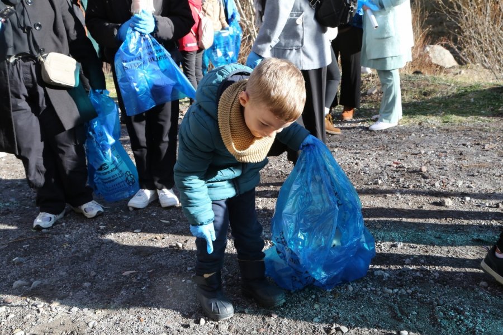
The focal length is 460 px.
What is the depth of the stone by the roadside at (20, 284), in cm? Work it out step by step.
Edge pixels: (12, 287), (28, 282)
Real span ≈ 9.6 cm
Span in pixels = √((28 − 12)² + (287 − 282)²) = 17 px
Distance from the camera = focal length × real span ÷ span in pixels = 460 × 9.6 ÷ 17 = 259.8 cm
